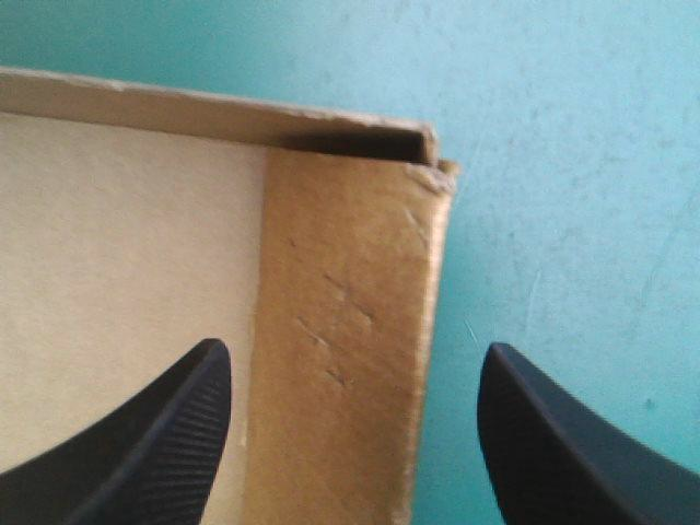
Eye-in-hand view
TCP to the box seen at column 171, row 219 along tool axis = 4.4 inches
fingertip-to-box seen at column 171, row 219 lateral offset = 3.0 inches left
